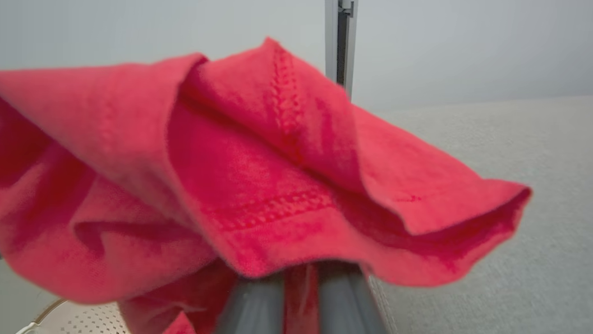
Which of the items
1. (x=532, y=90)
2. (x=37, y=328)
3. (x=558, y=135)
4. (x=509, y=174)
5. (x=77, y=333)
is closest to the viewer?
(x=509, y=174)

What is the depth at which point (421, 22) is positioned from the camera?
66.4 cm

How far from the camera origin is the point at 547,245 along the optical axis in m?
0.22

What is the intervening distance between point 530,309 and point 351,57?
64.4 centimetres

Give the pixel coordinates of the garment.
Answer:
(261,161)

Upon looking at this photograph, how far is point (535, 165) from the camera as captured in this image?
301 mm

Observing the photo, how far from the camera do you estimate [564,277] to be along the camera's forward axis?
198 millimetres

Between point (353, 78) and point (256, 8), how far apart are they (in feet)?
0.97

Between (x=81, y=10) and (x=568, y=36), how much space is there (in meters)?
1.24

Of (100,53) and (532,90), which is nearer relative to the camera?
(100,53)

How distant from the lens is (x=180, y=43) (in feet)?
2.08

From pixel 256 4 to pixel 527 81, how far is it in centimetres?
82.3

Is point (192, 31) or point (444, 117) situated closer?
point (444, 117)

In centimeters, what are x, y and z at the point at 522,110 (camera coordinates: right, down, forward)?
(36.8, -9.2, 42.4)

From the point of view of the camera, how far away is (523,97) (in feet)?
2.71

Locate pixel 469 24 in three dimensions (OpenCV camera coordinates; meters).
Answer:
(0.445, -0.366, 0.677)

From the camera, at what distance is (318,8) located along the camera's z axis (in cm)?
62.8

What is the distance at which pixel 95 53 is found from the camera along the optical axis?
0.62 metres
